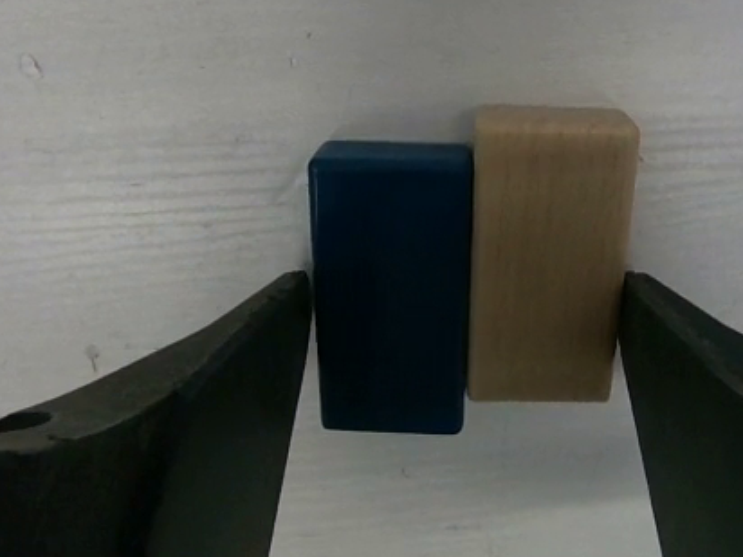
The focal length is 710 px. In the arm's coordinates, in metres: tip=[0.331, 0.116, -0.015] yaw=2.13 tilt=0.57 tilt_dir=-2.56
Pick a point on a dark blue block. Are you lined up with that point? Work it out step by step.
Dark blue block: at (392, 204)
Spot straight below the gripper: (469, 273)
Gap right in the image ≈ -0.013 m
Gap up in the image ≈ 0.020 m
Image right, in the arm's axes = (cos(yaw), sin(yaw)) = (cos(2.13), sin(2.13)) = (-0.531, 0.848)
Image up, in the arm's axes = (-sin(yaw), cos(yaw)) = (-0.848, -0.531)
Move = gap right · image right + gap up · image up = -0.013 · (-0.531, 0.848) + 0.020 · (-0.848, -0.531) = (-0.010, -0.022) m
Goal = tip + move = (0.331, 0.116) + (-0.010, -0.022) = (0.321, 0.094) m
Length of the move = √((-0.010)² + (-0.022)²) = 0.024 m
Lined up (within 0.02 m)? 0.024 ≥ 0.02, so no
